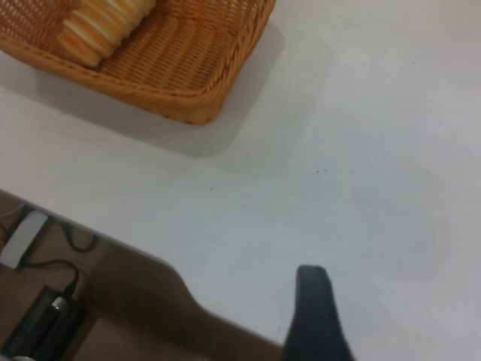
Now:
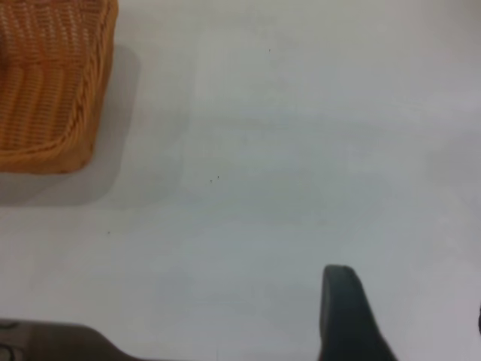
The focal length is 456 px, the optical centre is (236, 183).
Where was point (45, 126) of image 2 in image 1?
[184, 78]
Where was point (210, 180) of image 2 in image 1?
[318, 171]
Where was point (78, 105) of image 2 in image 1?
[225, 65]
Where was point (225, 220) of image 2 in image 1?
[321, 212]
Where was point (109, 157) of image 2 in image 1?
[231, 122]
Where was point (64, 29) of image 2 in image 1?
out of view
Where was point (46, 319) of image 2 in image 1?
[138, 246]
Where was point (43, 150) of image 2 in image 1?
[185, 96]
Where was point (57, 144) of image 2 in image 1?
[198, 94]
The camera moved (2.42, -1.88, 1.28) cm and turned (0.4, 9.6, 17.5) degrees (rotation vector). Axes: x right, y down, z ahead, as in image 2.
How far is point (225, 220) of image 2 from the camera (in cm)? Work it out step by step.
In image 1: (321, 212)
Lens distortion: small
Corrected for the turn = (321, 212) rotated by (-0.4, -9.6, -17.5) degrees = (250, 200)
Shift in x = 250 − 225 = 25 px
Pixels from centre = 250 − 236 = 14 px
Depth = (focal length × move right − pixels from centre × move ahead) / shift = (456 × 2.42 − 14 × 1.28) / 25 = (1103.52 − 17.92) / 25 = 1085.6 / 25 = 43.4 cm
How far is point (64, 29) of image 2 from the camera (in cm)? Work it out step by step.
In image 1: out of view, so can't triangulate
Depth by eye ≈ 47.6 cm
